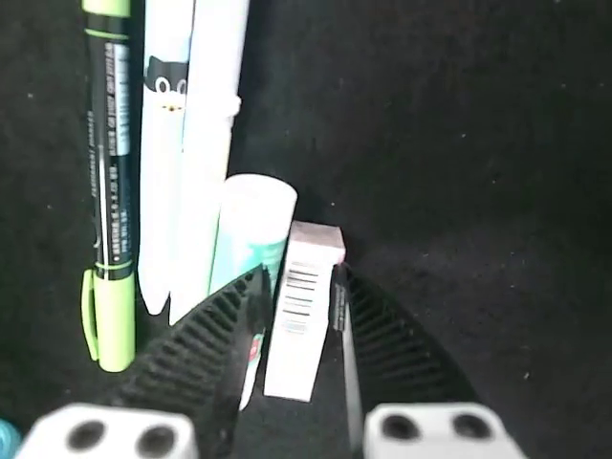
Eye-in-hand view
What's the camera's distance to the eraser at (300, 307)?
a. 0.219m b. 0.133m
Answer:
b
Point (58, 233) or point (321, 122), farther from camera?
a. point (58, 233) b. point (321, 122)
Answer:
a
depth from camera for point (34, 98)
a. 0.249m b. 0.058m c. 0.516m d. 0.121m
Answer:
d
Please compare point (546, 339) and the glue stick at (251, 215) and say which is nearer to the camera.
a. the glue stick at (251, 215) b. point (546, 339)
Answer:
a
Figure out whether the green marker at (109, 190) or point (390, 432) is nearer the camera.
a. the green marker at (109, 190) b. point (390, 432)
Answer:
b
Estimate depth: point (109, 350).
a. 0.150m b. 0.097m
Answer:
a
